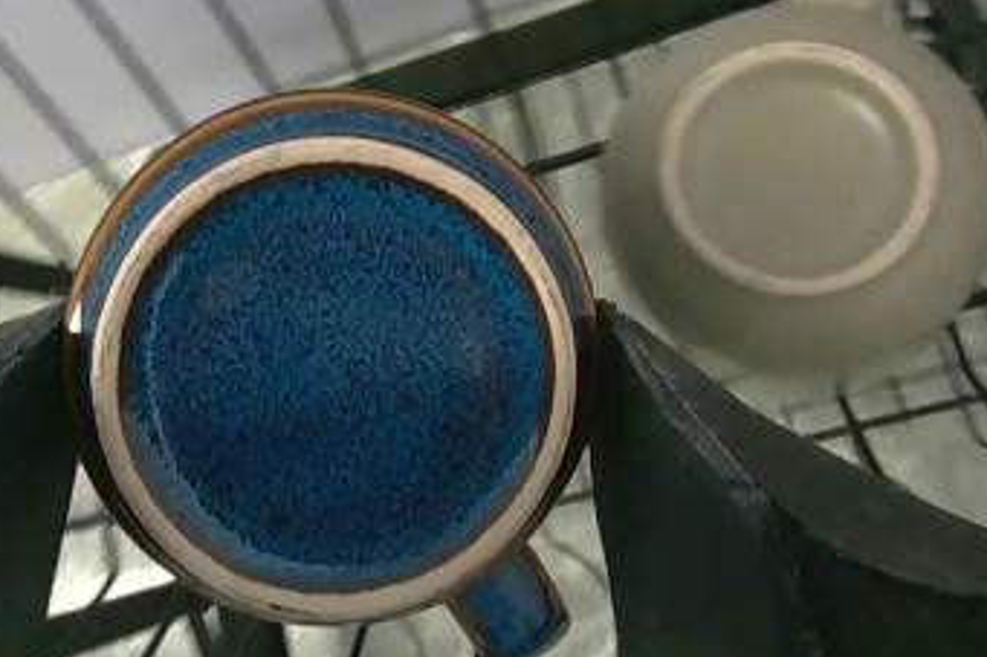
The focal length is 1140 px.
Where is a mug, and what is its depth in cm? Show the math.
Pixel: (334, 299)
Edge pixels: (300, 620), (359, 94)
Apparent size = sqrt((359 - 300)**2 + (620 - 94)**2) = 529 px
Actual size ~ 6.0 cm
Distance from the camera = focal length * actual size / apparent size = 1140 * 6.0 / 529 = 12.9 cm
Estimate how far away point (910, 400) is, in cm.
37.7
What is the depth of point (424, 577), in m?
0.13
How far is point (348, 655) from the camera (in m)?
0.42
